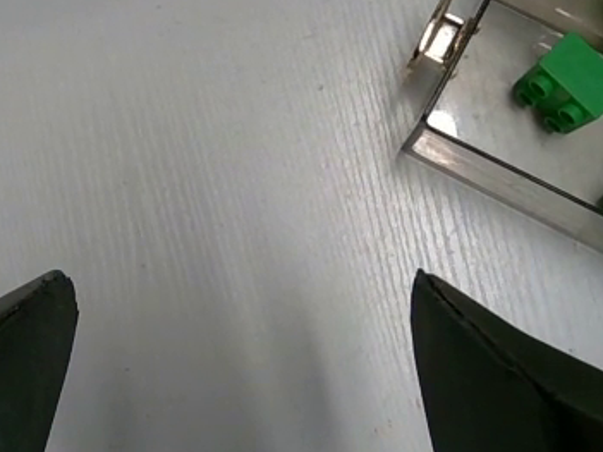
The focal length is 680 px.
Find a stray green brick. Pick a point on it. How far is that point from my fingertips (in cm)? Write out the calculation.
Where the fingertips would meet: at (241, 289), depth ≈ 14.9 cm
Stray green brick: at (572, 85), depth ≈ 25.9 cm
Forward = object depth − fingertip depth = 25.9 − 14.9 = 11.0 cm
Right of the fingertips ≈ 12.3 cm
Down from the fingertips ≈ -6.7 cm
Straight-line distance = √(forward² + right² + down²) = √(11.0² + 12.3² + (-6.7)²) = 17.8 cm
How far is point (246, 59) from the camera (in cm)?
30.3
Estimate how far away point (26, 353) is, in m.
0.12
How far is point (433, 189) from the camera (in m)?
0.29
